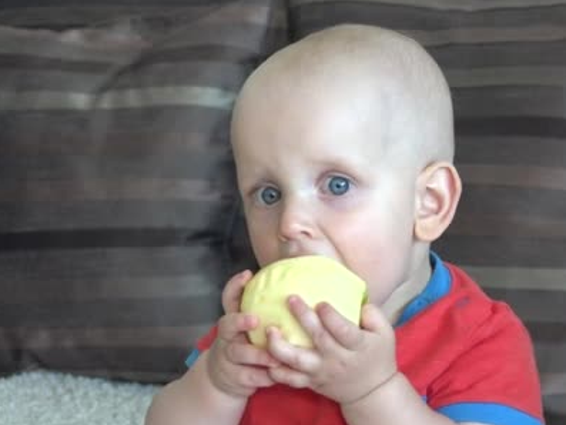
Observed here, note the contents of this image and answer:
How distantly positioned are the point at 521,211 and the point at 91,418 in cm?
59

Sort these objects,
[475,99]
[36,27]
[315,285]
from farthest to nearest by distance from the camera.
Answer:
[36,27] > [475,99] > [315,285]

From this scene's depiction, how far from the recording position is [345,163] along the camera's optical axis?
932 millimetres

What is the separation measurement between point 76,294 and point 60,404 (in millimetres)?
145

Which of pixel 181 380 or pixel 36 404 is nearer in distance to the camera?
pixel 181 380

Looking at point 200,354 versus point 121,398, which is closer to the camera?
point 200,354

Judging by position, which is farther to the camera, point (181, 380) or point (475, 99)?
point (475, 99)

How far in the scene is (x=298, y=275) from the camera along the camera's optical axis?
879 millimetres

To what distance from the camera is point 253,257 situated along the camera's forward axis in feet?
5.49

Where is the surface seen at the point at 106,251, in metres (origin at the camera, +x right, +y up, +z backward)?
(-0.23, -0.05, -1.66)

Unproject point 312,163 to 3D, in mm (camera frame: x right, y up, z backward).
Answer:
(22, 36, -929)

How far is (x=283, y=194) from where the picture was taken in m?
0.94

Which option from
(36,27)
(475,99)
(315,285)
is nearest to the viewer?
(315,285)

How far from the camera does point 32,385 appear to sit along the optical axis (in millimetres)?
1683

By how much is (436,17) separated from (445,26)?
20 millimetres

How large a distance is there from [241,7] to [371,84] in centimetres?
83

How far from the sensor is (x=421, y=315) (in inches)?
40.1

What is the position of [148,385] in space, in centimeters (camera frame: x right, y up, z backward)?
(-18, -23, -170)

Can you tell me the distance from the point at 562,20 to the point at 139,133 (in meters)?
0.56

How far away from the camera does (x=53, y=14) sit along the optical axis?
6.27ft

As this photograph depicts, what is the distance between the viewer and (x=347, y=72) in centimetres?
95

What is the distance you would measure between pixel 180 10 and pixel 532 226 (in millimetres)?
630

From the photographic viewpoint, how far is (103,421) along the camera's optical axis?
1587mm
